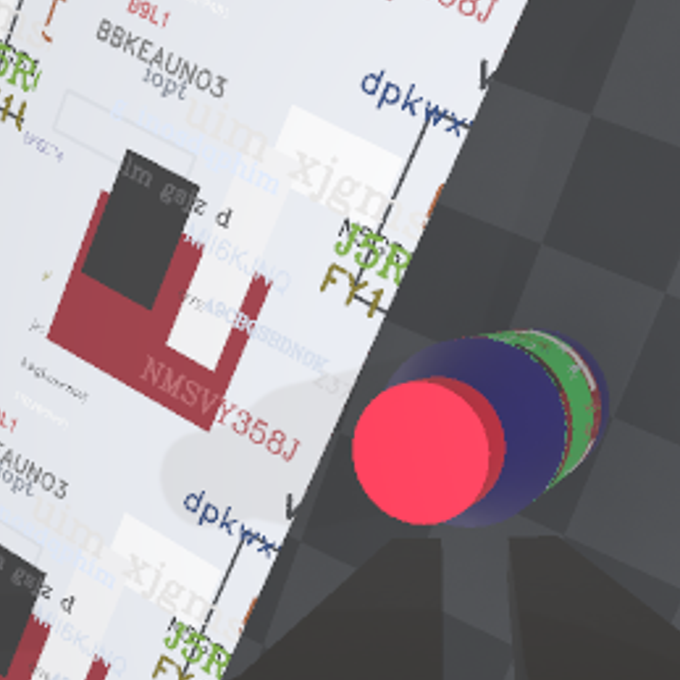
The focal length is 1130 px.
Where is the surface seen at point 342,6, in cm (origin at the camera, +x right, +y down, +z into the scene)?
(0.1, -10.0, 34.9)

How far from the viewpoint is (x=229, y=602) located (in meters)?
0.375

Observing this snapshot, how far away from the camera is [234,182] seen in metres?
0.366

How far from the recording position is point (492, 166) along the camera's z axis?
1.095ft

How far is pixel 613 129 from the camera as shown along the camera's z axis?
0.320 meters

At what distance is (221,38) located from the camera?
1.199ft

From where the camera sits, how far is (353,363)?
35.4 centimetres

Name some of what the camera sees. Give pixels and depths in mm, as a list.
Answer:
- bottle [481,426]: 228 mm

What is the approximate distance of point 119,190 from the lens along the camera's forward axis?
1.255 ft

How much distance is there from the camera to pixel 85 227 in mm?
388
